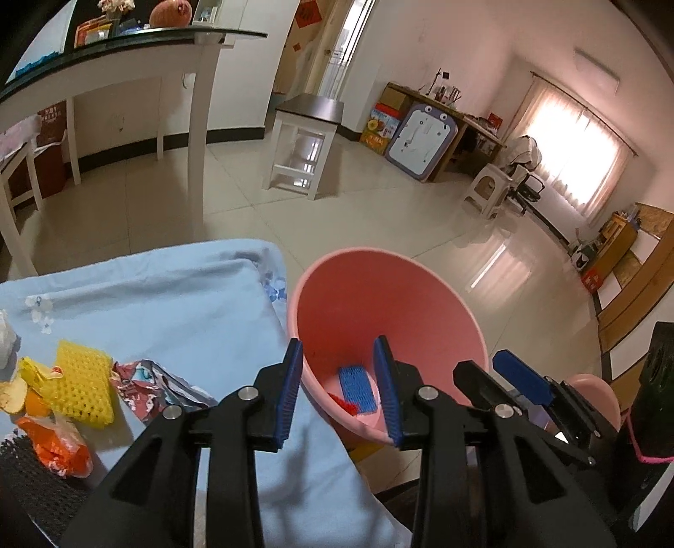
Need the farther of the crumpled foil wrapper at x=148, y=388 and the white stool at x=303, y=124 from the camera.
The white stool, it's more distant.
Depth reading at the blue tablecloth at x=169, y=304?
Approximately 0.208 m.
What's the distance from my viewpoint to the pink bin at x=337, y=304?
Estimated at 0.319 m.
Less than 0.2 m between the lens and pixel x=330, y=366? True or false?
false
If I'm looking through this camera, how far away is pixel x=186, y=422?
It's roughly 0.061 m from the lens.
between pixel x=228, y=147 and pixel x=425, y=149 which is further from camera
It would be pixel x=425, y=149.
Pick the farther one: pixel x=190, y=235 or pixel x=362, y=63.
Looks like pixel x=362, y=63.
